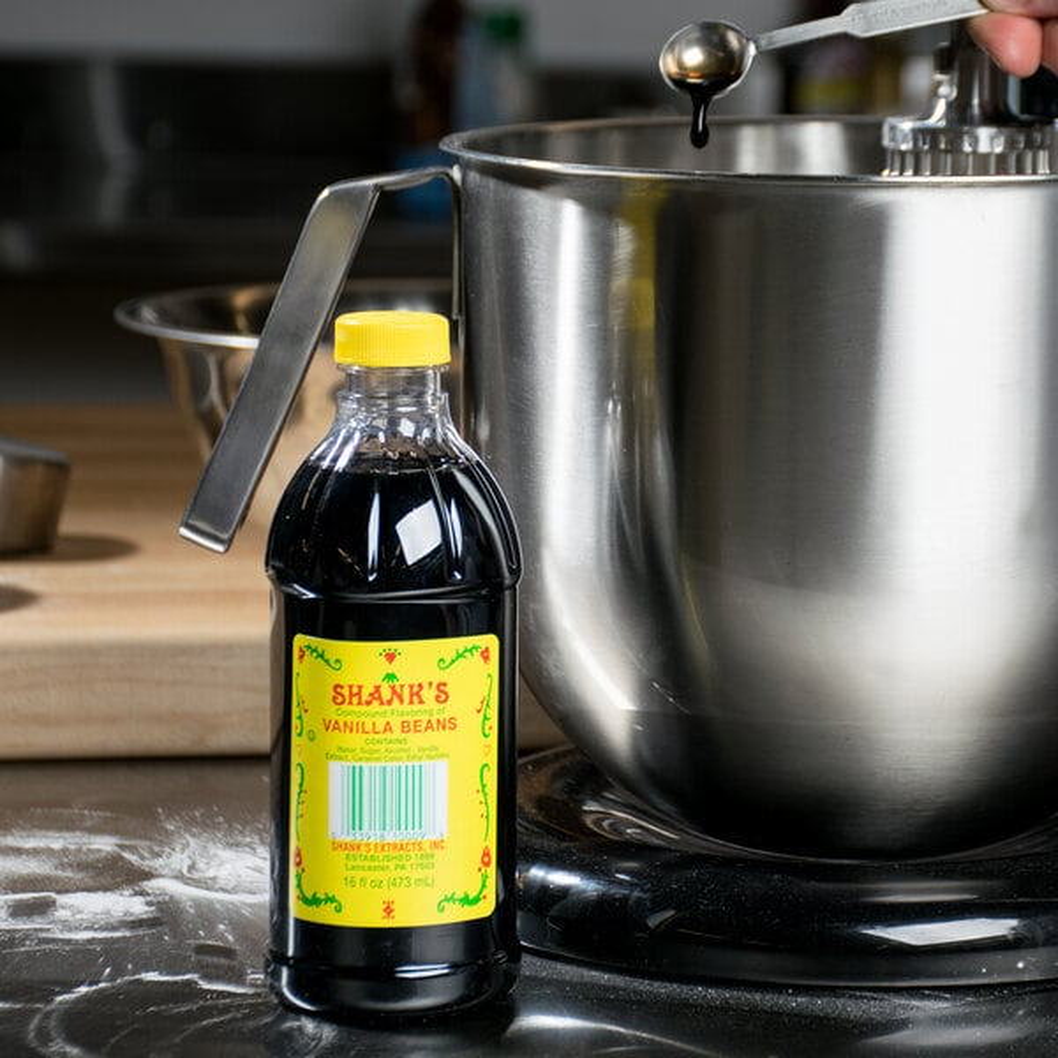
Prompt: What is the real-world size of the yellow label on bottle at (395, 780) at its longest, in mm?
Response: about 77 mm

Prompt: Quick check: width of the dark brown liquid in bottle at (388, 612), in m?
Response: about 0.066 m

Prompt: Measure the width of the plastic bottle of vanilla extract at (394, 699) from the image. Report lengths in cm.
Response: about 6.7 cm

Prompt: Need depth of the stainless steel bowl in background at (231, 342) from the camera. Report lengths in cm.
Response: about 124.3 cm

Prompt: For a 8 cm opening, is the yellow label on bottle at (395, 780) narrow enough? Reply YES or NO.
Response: YES

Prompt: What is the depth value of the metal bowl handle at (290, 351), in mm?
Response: about 980 mm

